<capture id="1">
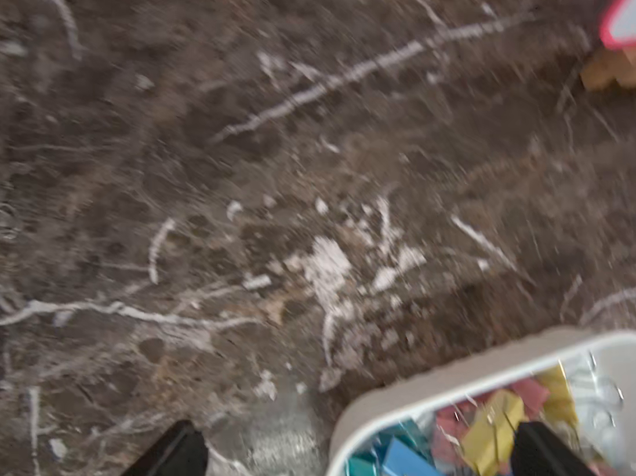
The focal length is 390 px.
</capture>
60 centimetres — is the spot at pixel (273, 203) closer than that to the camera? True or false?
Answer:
True.
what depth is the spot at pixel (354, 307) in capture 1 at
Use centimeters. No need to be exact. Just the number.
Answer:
29
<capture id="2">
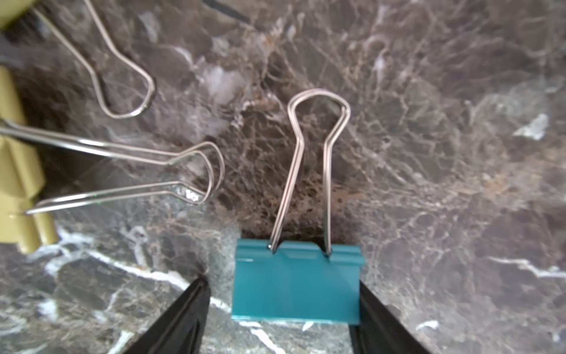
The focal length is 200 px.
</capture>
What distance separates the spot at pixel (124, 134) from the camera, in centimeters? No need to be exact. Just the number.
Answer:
7
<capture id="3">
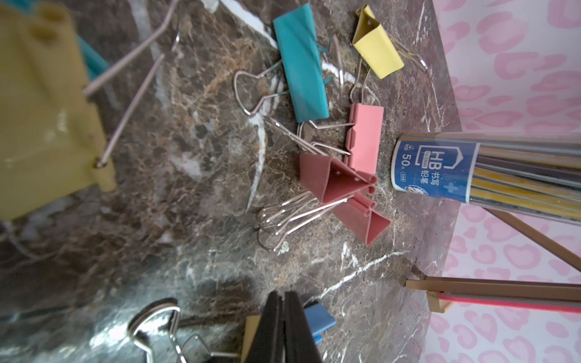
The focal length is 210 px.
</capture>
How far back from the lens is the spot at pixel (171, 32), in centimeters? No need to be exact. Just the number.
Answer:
8
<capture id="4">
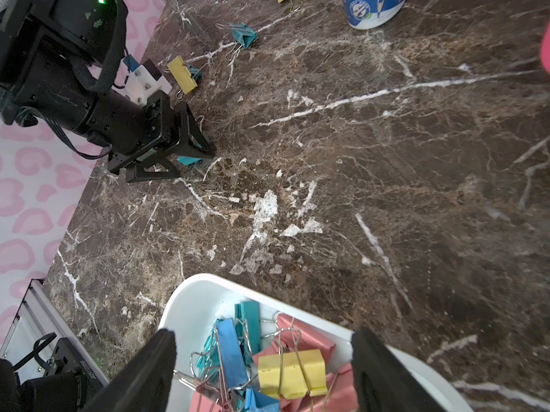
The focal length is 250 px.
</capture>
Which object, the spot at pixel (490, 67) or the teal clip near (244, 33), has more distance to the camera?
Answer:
teal clip near (244, 33)
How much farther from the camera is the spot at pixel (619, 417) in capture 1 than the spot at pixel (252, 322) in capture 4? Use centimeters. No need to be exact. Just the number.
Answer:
4
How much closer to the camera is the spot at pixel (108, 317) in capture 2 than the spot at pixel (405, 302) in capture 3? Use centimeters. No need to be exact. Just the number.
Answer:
30
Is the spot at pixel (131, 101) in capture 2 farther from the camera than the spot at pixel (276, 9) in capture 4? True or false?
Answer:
False.
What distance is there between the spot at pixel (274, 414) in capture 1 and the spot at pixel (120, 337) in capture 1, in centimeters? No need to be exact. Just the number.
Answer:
11
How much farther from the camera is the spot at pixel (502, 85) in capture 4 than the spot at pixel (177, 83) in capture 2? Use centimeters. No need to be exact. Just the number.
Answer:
16
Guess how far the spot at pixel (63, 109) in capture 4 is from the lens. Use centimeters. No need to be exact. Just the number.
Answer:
21
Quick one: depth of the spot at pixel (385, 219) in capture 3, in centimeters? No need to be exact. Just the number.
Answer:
12
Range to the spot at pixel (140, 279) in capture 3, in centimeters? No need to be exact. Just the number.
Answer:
9
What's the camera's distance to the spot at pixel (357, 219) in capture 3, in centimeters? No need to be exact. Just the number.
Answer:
12
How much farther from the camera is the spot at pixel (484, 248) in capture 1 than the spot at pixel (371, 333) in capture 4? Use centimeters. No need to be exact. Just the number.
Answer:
20
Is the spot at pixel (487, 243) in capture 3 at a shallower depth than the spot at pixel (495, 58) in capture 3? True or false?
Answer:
False.
